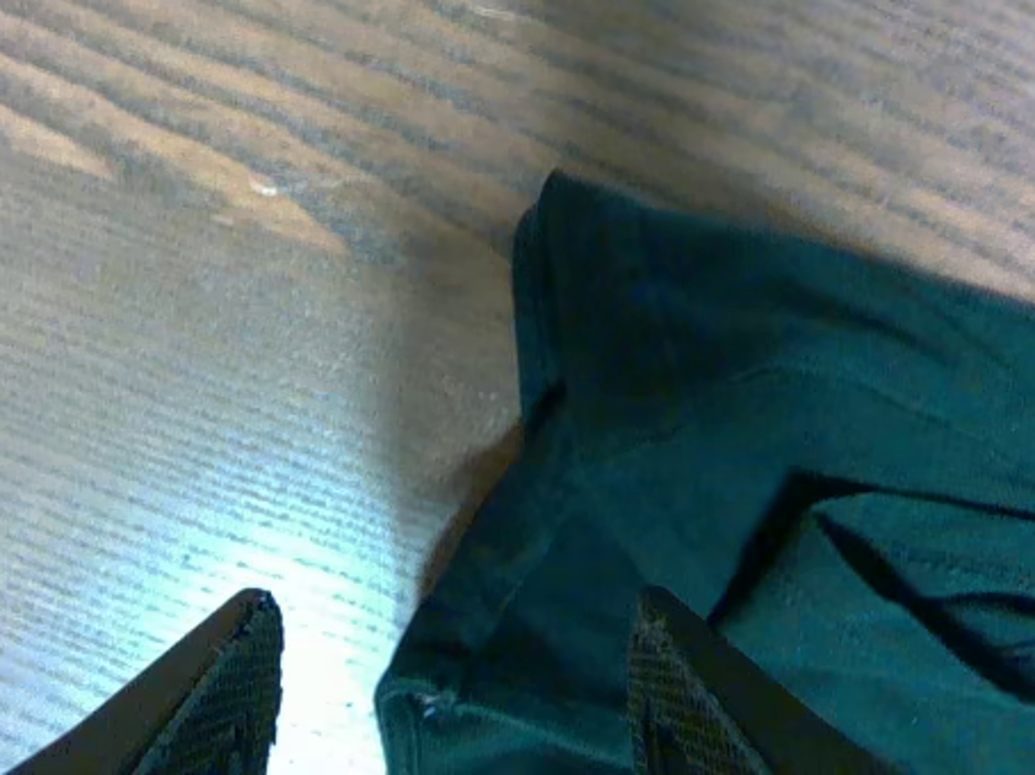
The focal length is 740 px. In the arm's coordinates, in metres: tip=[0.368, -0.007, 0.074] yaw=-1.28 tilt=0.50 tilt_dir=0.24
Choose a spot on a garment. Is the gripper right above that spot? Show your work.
Garment: at (842, 447)
Spot straight below the gripper: (426, 521)
Error right in the image ≈ 0.098 m
Error up in the image ≈ 0.020 m
Image right, in the arm's axes = (cos(yaw), sin(yaw)) = (cos(-1.28), sin(-1.28)) = (0.287, -0.958)
Image up, in the arm's axes = (-sin(yaw), cos(yaw)) = (0.958, 0.287)
Move = error right · image right + error up · image up = 0.098 · (0.287, -0.958) + 0.020 · (0.958, 0.287) = (0.047, -0.088) m
Goal = tip + move = (0.368, -0.007) + (0.047, -0.088) = (0.415, -0.095) m
Length of the move = √(0.047² + (-0.088)²) = 0.100 m
Lined up (within 0.02 m)? 0.100 ≥ 0.02, so no
